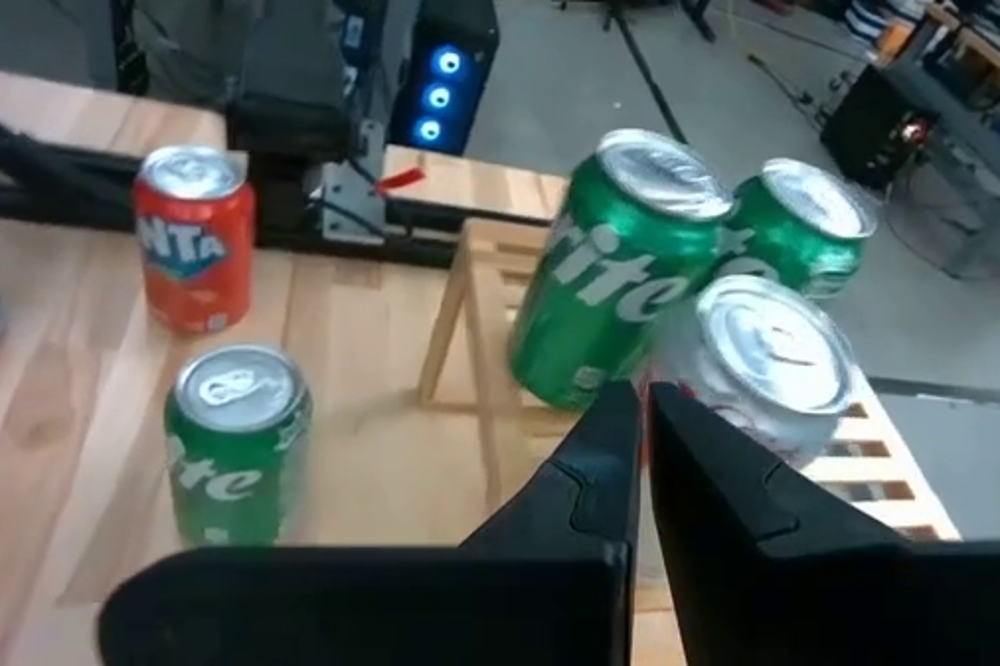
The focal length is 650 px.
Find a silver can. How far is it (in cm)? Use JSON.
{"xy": [750, 348], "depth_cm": 18.9}
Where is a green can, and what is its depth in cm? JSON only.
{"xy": [627, 261], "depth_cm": 23.8}
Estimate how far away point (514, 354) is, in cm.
30.4
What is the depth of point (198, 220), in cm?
38.5
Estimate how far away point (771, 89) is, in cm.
389.5
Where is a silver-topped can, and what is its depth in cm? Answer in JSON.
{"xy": [803, 222], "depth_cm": 26.7}
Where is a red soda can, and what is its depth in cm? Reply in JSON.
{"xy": [192, 190], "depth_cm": 38.2}
